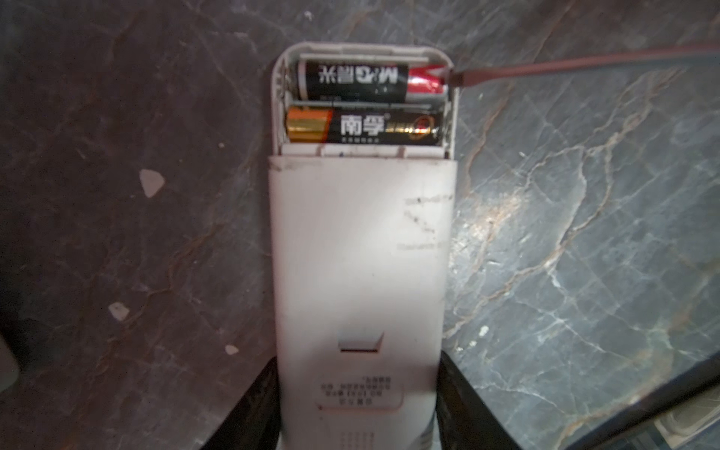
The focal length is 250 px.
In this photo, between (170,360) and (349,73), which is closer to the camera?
(349,73)

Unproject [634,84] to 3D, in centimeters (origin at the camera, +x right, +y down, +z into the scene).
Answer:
(8.8, -4.1, 8.0)

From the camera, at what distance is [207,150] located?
0.08 metres

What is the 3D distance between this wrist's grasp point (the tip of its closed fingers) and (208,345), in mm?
56

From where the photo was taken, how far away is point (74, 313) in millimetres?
95

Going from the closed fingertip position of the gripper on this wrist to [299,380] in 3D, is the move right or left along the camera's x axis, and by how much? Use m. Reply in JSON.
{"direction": "left", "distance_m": 0.017}

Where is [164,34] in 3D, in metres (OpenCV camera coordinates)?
(-0.060, -0.055, 0.079)

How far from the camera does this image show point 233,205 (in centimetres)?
8.7

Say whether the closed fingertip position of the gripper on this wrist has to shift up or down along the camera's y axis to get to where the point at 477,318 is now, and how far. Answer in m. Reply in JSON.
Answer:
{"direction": "up", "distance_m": 0.018}

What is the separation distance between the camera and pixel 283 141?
0.236ft

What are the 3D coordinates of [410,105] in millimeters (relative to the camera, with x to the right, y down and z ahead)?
(15, -31, 71)

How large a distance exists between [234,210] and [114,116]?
47 mm

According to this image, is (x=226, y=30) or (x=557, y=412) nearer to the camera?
(x=226, y=30)

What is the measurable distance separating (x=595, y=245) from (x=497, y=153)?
0.05m

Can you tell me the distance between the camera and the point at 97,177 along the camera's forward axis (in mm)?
86

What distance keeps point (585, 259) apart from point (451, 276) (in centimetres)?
4.8

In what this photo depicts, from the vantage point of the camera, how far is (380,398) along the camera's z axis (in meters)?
0.08

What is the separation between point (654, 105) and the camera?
0.08 meters

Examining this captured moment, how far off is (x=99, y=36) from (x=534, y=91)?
138 mm

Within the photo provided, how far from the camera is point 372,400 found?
0.08 meters

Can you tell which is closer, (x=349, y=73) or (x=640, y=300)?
(x=349, y=73)

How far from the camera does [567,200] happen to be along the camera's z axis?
86 millimetres

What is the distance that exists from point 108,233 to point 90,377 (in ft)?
0.18

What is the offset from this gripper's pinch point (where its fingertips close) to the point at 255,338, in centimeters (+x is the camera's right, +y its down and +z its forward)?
(-3.8, -1.0, 0.2)
